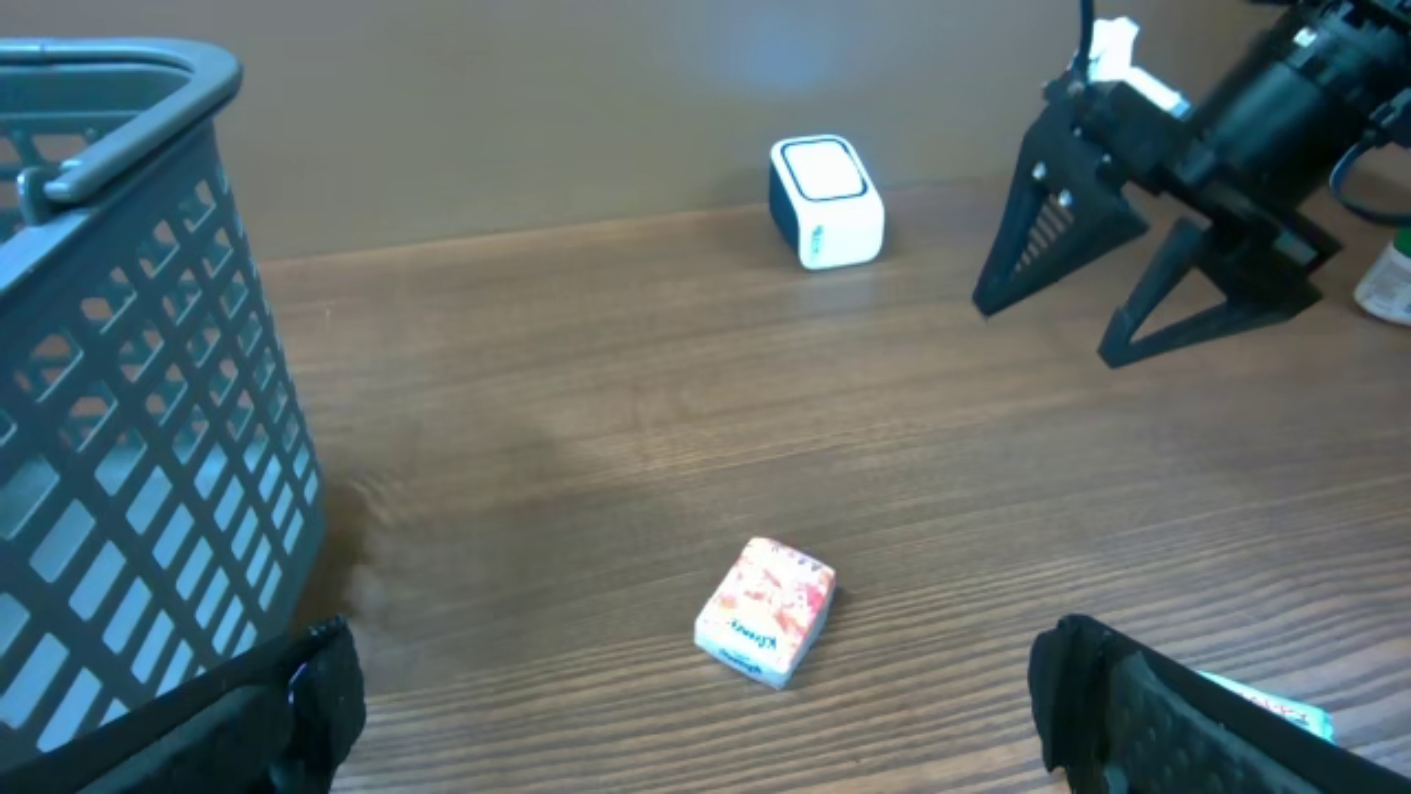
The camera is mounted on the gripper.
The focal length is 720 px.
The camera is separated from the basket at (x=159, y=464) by 277 mm.
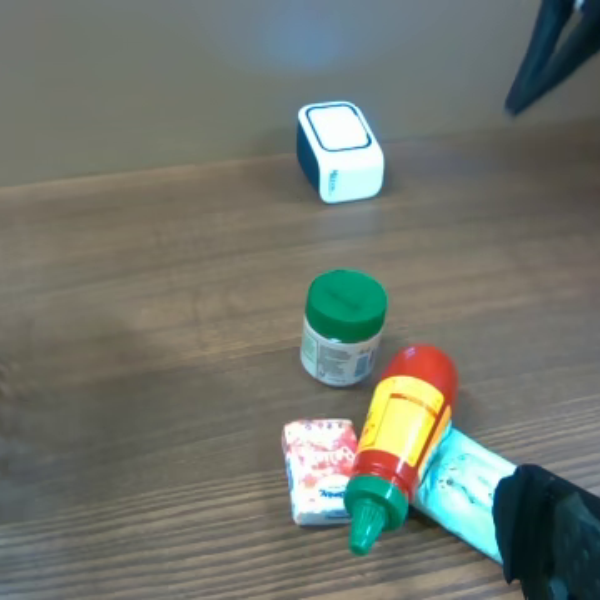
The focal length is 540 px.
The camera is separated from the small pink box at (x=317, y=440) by 411 mm.
